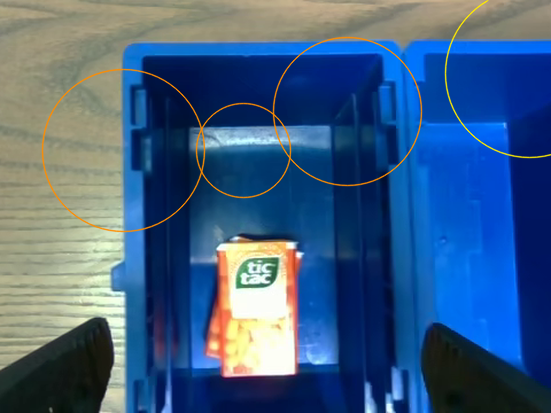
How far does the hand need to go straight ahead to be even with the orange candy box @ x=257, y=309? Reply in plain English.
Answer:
The orange candy box @ x=257, y=309: 51 mm.
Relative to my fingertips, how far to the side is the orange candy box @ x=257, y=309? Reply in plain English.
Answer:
4 mm left.
